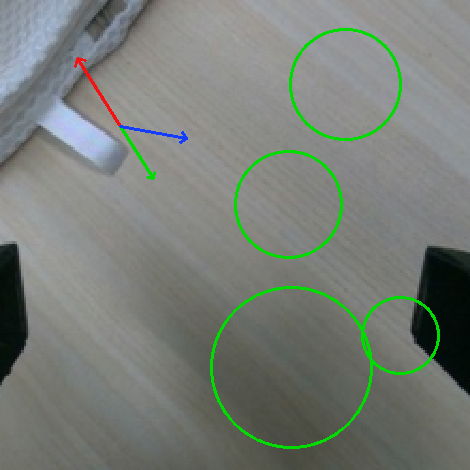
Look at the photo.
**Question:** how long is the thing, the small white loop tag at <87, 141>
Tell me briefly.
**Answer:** around 3.0 cm

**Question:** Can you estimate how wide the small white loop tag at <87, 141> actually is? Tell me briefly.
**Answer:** I'd estimate 1.0 cm.

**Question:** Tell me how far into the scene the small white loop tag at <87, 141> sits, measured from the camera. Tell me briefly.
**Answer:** About 14.2 cm.

